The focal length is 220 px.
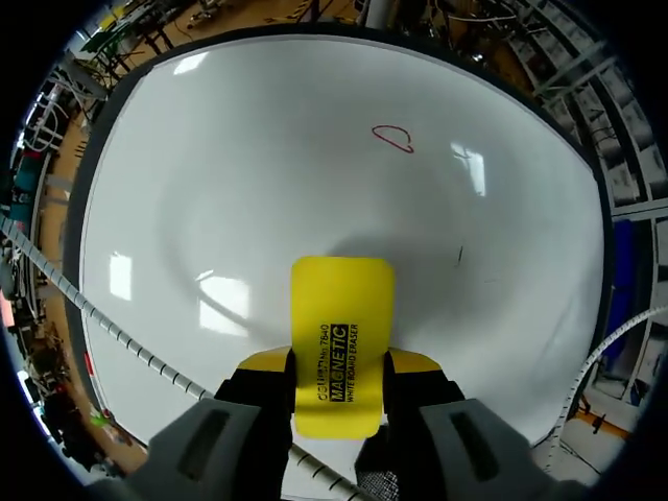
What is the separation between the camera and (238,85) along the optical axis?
156 millimetres

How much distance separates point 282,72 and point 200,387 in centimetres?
31.4

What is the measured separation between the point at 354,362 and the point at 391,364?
1.8 cm

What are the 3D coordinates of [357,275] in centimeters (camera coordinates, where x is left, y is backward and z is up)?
(-0.8, -9.8, -0.9)

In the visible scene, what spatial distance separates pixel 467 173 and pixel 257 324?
0.716 feet

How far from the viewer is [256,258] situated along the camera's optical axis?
154 mm

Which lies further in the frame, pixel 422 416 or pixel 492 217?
pixel 492 217

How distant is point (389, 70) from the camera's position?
0.165 metres

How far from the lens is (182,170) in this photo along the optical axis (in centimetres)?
15.1

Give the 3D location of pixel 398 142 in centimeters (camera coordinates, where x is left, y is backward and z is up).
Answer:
(-4.9, -16.2, 9.5)

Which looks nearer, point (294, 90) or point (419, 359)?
point (419, 359)

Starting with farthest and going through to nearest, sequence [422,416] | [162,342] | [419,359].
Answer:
[162,342], [419,359], [422,416]

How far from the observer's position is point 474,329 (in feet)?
0.533

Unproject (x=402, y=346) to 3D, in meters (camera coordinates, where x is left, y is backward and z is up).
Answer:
(-0.049, -0.158, -0.071)

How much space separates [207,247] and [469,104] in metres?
0.296

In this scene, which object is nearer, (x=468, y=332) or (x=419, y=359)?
(x=419, y=359)

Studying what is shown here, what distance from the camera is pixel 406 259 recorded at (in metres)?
0.160

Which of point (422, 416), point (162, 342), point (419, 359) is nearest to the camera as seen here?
point (422, 416)

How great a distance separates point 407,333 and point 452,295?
4.8cm

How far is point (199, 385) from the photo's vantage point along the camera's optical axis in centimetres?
14.6

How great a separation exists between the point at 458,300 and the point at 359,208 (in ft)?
0.365

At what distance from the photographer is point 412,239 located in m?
0.161

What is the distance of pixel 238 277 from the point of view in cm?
15.2
